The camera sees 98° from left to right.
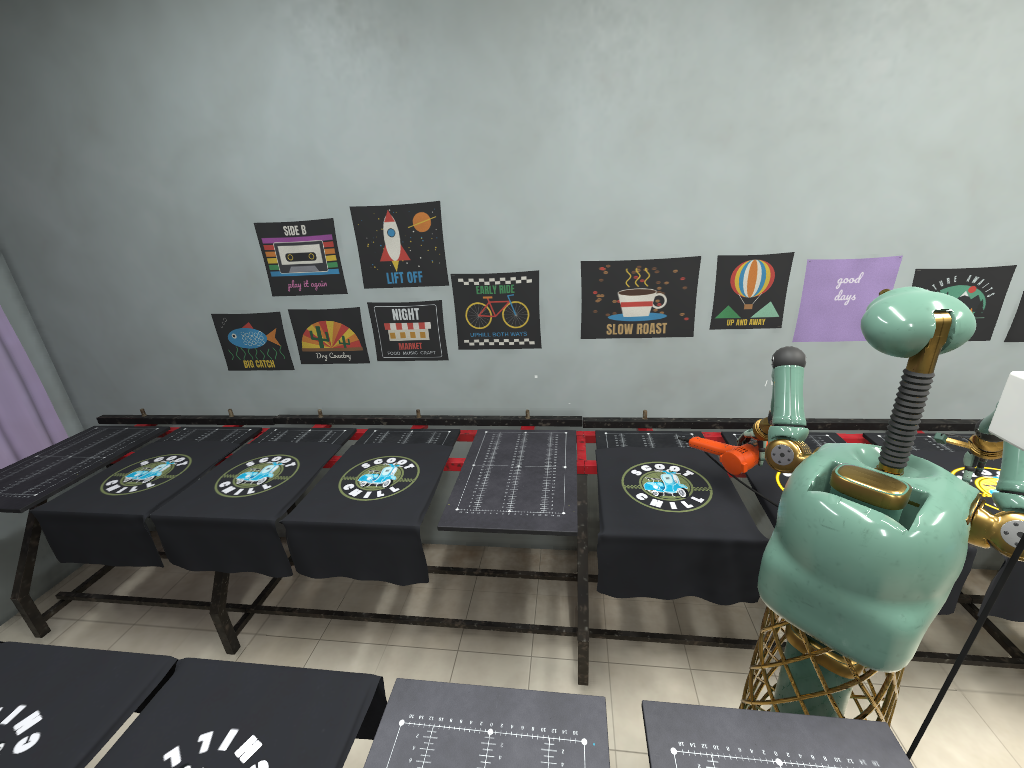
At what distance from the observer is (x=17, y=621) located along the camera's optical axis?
214.2cm

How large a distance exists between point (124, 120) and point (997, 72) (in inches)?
125.56

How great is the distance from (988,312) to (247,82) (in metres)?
2.977

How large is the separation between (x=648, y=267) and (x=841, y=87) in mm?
825

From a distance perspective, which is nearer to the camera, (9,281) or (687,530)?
(687,530)

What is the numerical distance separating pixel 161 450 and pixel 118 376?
0.686 metres

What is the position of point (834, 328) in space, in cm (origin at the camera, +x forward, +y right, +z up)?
(178.3, 129.5, 22.3)

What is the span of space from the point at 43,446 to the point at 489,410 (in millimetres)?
2246

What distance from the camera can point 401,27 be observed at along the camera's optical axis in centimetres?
159.0

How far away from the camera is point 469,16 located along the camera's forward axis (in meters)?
1.552

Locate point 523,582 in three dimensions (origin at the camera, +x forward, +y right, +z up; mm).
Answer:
(2190, 57, -979)

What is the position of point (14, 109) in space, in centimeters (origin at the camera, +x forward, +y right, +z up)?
(187.1, -209.6, 115.6)

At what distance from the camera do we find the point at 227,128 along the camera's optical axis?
1792mm

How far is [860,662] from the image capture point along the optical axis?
0.782 m

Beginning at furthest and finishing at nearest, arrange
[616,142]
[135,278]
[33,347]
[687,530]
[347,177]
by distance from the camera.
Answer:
[33,347] > [135,278] > [347,177] > [616,142] > [687,530]

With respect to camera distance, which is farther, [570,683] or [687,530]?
[570,683]

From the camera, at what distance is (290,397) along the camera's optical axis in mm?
2236

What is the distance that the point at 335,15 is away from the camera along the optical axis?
1.601 meters

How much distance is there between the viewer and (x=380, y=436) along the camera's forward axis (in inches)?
78.30

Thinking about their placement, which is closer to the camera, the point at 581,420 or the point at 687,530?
the point at 687,530

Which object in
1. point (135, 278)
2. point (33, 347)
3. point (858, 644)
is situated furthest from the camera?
point (33, 347)

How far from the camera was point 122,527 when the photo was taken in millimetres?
1578

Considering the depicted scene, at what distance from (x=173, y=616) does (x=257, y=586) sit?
0.357 meters
